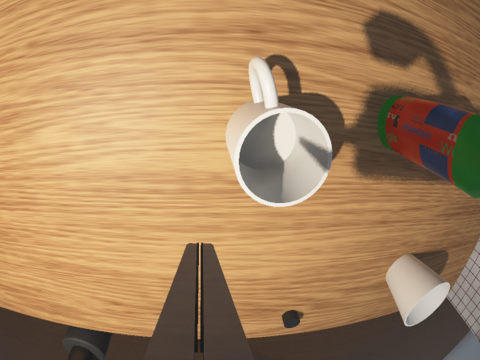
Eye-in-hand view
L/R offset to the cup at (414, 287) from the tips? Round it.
0.29 meters right, approximately.
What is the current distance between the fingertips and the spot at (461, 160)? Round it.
The fingertips are 0.19 meters from the spot at (461, 160).
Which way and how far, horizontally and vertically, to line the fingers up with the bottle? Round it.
It needs 0.19 meters right and 0.04 meters up.
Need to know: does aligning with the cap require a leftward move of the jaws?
no
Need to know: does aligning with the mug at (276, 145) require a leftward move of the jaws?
no
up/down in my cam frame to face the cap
Camera frame says down.
